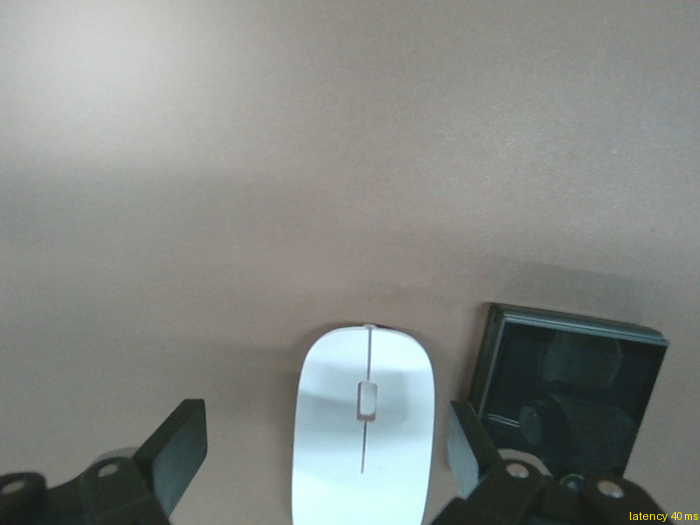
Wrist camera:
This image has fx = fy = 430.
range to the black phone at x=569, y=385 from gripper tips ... 101 millimetres.
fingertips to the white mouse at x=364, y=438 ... 16 millimetres.
